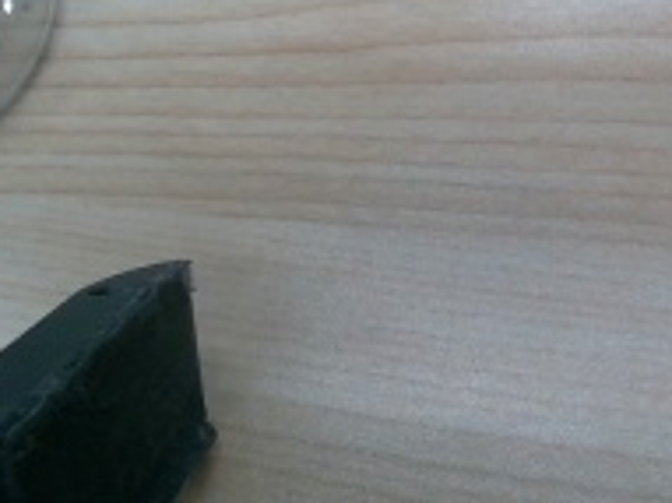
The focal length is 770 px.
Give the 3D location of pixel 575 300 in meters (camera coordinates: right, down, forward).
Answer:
(0.033, 0.007, 0.103)

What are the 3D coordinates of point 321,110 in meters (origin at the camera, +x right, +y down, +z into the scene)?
(-0.002, -0.023, 0.125)

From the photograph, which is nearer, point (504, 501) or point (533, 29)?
point (504, 501)

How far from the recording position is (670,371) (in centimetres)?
9.6

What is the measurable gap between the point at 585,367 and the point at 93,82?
0.304 ft

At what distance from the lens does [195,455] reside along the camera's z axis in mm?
98

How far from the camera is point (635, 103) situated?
0.116 m

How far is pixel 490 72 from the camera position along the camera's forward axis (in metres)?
0.124

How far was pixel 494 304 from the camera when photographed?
10.5 centimetres

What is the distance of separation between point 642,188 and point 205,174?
67mm

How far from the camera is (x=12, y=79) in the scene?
13.7cm

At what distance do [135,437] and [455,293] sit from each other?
4.8 cm

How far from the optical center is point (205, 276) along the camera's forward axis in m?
0.115

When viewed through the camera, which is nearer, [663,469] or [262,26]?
[663,469]

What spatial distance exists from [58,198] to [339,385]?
5.4cm

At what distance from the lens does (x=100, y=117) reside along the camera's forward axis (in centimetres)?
13.2

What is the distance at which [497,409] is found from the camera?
98mm

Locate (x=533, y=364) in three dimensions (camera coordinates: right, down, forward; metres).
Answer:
(0.026, 0.015, 0.100)

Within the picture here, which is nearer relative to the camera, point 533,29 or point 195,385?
point 195,385

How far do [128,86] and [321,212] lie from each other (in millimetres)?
42
